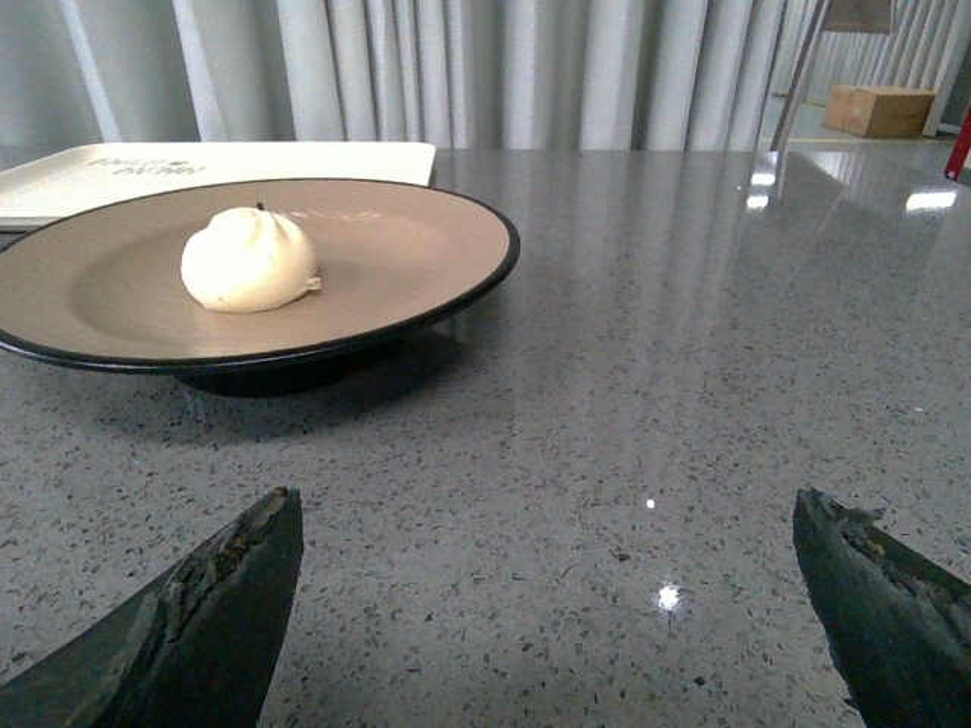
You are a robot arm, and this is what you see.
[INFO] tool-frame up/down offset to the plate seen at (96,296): down by 3.4 cm
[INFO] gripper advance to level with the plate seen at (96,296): 16.9 cm
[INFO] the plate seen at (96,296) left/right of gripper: left
